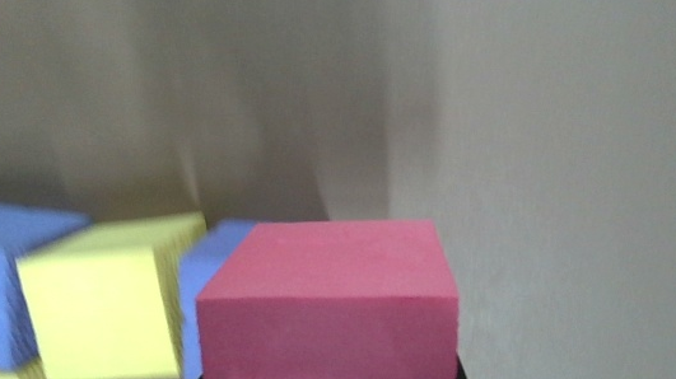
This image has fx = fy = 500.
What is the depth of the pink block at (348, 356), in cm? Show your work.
Physical size: about 5.8 cm
Edge pixels: (203, 356), (455, 356)
Size in pixels = 455 - 203 = 252 px
Distance = focal length * physical size / size in pixels = 500 * 5.8 / 252 = 11.5 cm
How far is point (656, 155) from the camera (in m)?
0.246
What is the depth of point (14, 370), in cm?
22.1
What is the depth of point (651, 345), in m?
0.267
